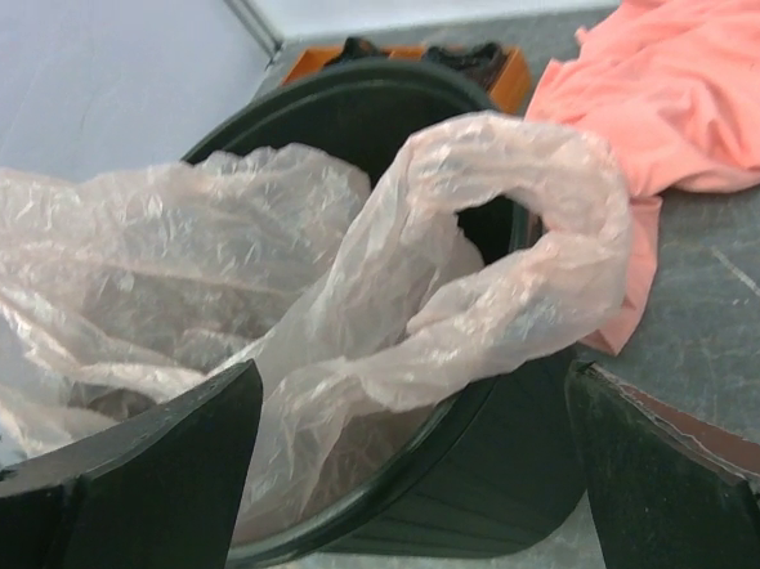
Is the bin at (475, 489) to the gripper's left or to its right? right
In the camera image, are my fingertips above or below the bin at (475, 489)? above
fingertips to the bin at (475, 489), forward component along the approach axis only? 1.7 cm
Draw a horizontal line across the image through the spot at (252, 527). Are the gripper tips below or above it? above
